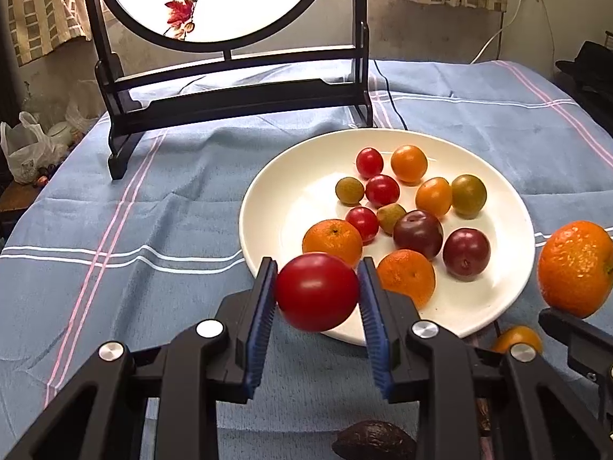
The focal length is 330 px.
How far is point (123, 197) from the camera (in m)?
0.339
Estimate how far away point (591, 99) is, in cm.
86.6
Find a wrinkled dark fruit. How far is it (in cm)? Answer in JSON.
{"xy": [378, 444], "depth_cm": 12.6}
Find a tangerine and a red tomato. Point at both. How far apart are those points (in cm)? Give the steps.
Tangerine: pixel (576, 265), depth ≈ 9.6 cm
Red tomato: pixel (315, 289), depth ≈ 10.4 cm
Offset in the image plane ≈ 10.3 cm
Depth offset = 10.4 − 9.6 = 0.8 cm
Distance = √(offset in the image plane² + depth offset²) = √(10.3² + 0.8²) = 10.3 cm
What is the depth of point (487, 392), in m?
0.062
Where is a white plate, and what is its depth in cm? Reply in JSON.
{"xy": [292, 195], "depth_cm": 31.6}
